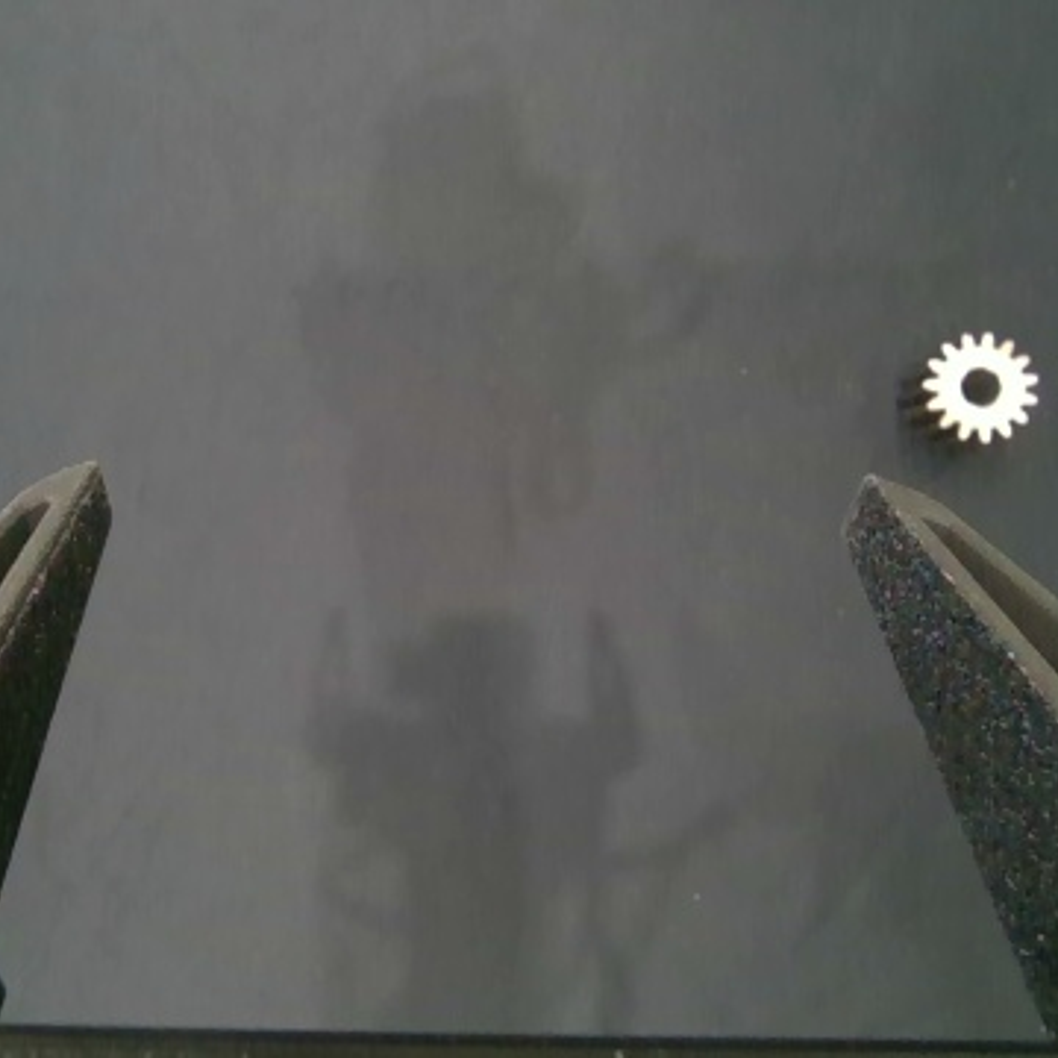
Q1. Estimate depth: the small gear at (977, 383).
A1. Its depth is about 37.2 centimeters.

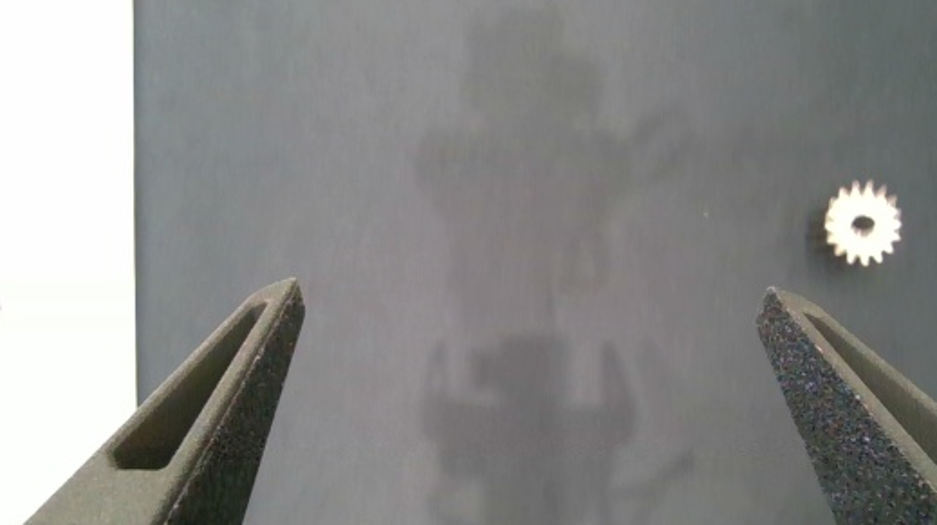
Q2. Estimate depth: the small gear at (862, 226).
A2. Its depth is about 34.6 centimeters.

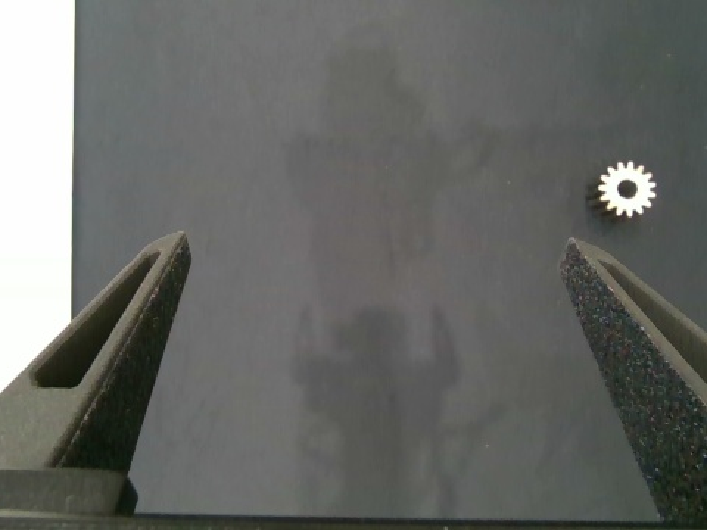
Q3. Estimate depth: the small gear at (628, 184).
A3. Its depth is about 36.9 centimeters.

